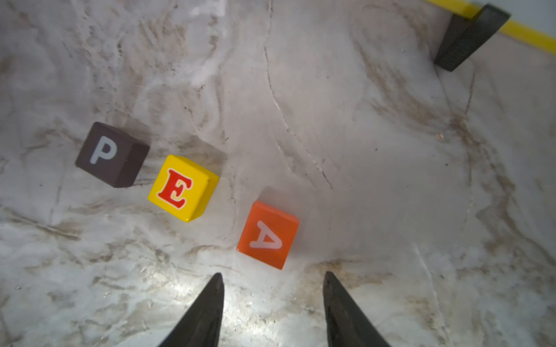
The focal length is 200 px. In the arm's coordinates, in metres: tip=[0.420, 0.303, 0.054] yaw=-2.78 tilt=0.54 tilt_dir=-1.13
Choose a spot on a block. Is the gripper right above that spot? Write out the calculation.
Block: at (267, 234)
Going straight down, the gripper lands at: (276, 266)
Gap right in the image ≈ -0.005 m
Gap up in the image ≈ 0.017 m
Image right, in the arm's axes = (cos(yaw), sin(yaw)) = (cos(-2.78), sin(-2.78)) = (-0.935, -0.354)
Image up, in the arm's axes = (-sin(yaw), cos(yaw)) = (0.354, -0.935)
Move = gap right * image right + gap up * image up = -0.005 * (-0.935, -0.354) + 0.017 * (0.354, -0.935) = (0.011, -0.014) m
New position = tip + move = (0.420, 0.303) + (0.011, -0.014) = (0.431, 0.289) m
Distance to move = sqrt(0.011^2 + (-0.014)^2) = 0.018 m
Lined up (within 0.02 m)? 0.018 < 0.02, so yes
